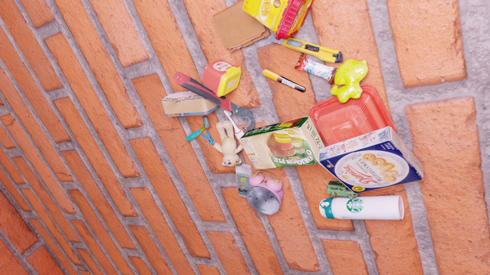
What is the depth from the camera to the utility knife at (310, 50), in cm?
84.5
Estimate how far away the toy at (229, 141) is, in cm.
109.7
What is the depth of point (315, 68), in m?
0.846
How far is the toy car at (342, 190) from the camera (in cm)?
100.0
